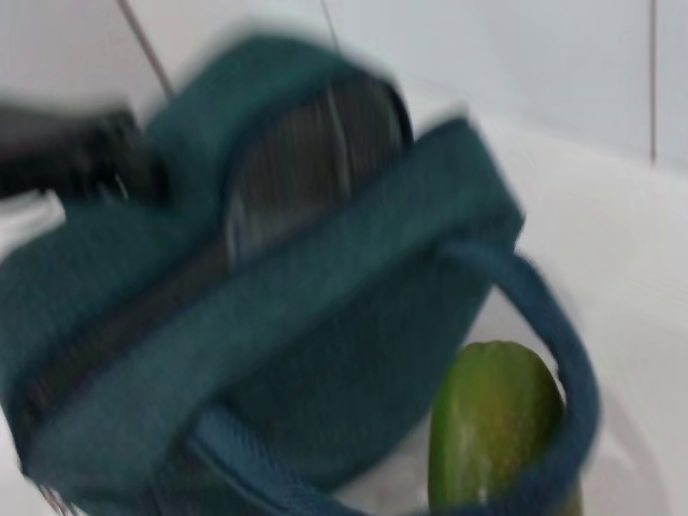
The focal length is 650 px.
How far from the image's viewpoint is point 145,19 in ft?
3.96

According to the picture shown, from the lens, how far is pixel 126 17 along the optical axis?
1.28m

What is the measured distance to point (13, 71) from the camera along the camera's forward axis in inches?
48.79

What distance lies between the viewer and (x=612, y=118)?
496mm

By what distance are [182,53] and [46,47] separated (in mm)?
296

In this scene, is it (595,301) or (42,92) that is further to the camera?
(42,92)

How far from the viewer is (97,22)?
4.162 ft

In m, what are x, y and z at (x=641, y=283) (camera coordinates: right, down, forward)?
(0.195, 0.015, 0.441)

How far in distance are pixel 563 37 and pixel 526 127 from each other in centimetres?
11.0

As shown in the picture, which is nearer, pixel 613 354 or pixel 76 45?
pixel 613 354

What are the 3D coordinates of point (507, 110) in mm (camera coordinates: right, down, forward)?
(141, -135, 585)

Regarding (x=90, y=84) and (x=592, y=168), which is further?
(x=90, y=84)

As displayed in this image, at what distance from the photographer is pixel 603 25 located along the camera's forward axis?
0.44 meters

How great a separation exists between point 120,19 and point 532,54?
3.347 ft

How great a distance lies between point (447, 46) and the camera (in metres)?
0.59

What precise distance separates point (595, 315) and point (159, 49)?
3.526 feet

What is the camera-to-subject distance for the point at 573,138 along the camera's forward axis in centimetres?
54.3
